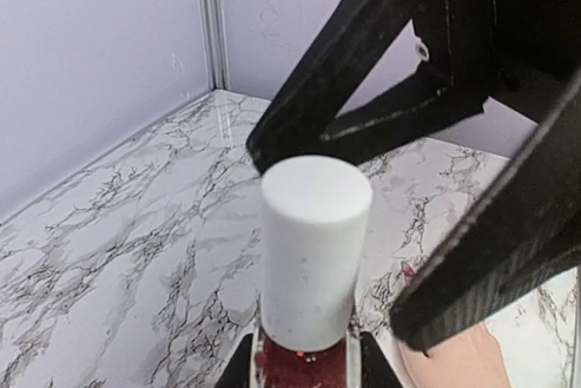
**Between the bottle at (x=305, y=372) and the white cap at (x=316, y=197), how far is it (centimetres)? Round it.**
Close to 3 centimetres.

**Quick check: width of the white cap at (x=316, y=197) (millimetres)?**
Somewhere near 13 millimetres.

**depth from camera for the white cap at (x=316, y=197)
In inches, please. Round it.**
Roughly 2 inches.

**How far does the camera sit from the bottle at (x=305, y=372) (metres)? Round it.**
That's 0.06 metres.

